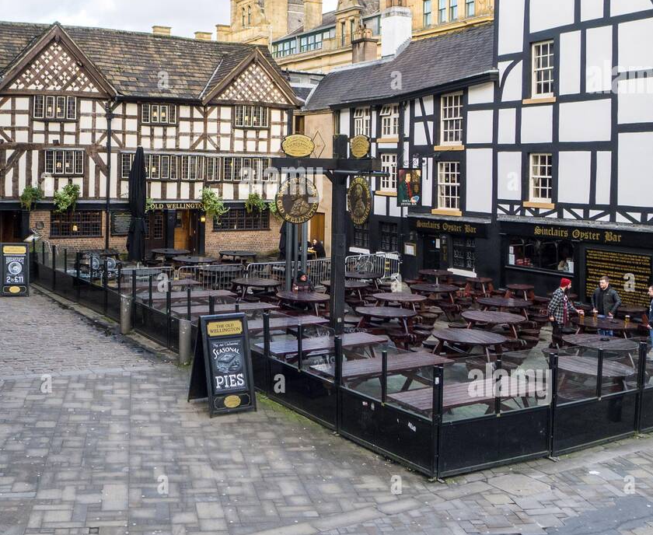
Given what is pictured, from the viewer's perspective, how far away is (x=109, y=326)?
735 inches

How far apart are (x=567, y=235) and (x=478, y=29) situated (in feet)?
30.5

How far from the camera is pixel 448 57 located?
28905 mm

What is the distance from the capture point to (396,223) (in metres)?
30.9

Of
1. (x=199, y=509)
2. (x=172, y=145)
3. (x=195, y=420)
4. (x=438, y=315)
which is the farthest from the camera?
(x=172, y=145)

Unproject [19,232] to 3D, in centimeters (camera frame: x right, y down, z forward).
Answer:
(-1297, -148, 3242)

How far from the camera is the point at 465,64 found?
90.1 ft

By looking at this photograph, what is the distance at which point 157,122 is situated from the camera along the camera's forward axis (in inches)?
1365

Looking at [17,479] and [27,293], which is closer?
[17,479]

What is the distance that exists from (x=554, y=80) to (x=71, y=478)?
1890 centimetres

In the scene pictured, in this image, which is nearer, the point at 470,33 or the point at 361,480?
the point at 361,480

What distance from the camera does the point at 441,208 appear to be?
28.4m

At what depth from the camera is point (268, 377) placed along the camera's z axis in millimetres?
12506

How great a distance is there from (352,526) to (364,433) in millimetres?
2425

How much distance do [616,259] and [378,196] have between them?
12.2 meters

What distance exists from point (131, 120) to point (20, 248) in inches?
484

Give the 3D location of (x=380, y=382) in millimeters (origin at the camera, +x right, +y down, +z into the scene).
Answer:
(706, 1519, 10550)

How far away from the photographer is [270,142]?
37.3 m

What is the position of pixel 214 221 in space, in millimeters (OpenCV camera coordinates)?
(-5201, -2157, 36193)

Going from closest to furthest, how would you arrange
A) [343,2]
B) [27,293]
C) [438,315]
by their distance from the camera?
1. [438,315]
2. [27,293]
3. [343,2]

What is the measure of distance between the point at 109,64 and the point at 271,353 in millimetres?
26019

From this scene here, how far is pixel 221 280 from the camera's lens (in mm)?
23813

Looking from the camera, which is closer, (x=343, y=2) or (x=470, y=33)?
(x=470, y=33)
